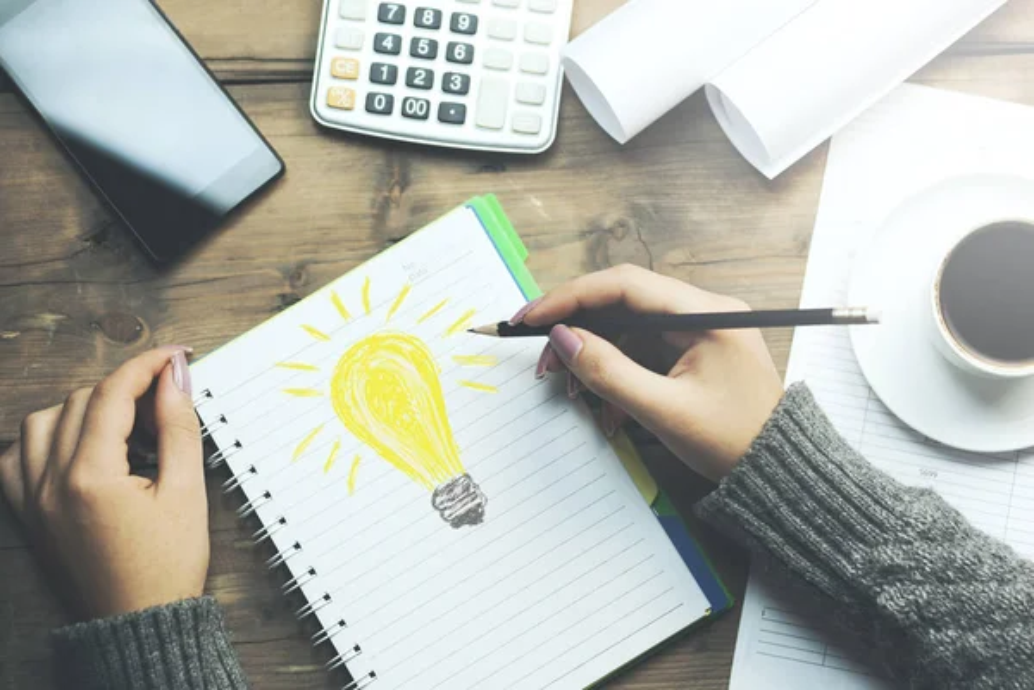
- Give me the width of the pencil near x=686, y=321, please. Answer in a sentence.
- Measured across, the pencil near x=686, y=321 comes to 0.6 centimetres.
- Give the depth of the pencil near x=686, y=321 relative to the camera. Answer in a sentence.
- The pencil near x=686, y=321 sits 68.3 centimetres from the camera.
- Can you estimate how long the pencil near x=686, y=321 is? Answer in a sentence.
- Measured along its longest side, the pencil near x=686, y=321 is about 18.0 centimetres.
